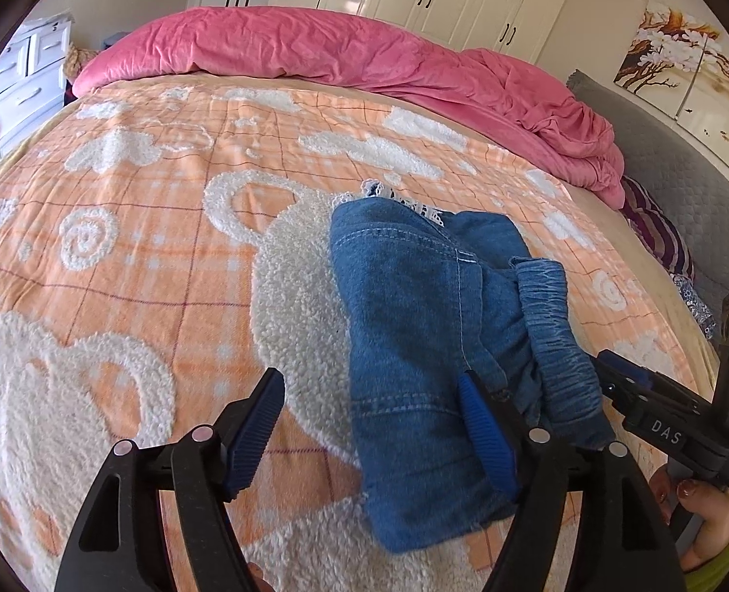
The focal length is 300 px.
1. The pink duvet at column 374, row 61: less than 400 mm from camera?
No
2. Please tell me whether the spot at pixel column 558, row 242 or the spot at pixel column 511, row 145 is farther from the camera.
spot at pixel column 511, row 145
3. Is the separation between the spot at pixel column 410, row 374 and the camera under 300 mm?
Yes
4. How far is the spot at pixel column 589, row 193 from where the picture was taken, in mm? Number only.
759
5. Tell me which of the spot at pixel column 331, row 469 and the spot at pixel column 378, row 511 sits nearer to the lens.
spot at pixel column 378, row 511
6. The spot at pixel column 331, row 469 to the pink duvet at column 374, row 61, how far, in mm? Number only.
760
7. Give the 3D distance separating the spot at pixel column 378, row 511 and the spot at pixel column 410, row 374. In mm, please. Number only.
54
8. Camera-to-spot at pixel column 409, row 517 range, in mm? Number only.
81
